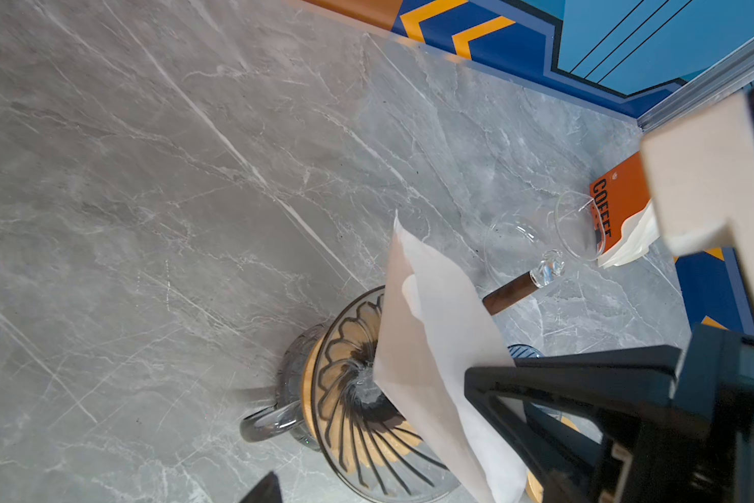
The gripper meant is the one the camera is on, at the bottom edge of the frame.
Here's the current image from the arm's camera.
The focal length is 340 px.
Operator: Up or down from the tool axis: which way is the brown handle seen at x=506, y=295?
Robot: Down
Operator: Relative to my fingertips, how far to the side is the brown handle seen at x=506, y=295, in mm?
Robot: Right 102mm
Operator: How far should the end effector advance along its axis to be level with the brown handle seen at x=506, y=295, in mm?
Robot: Approx. 267mm
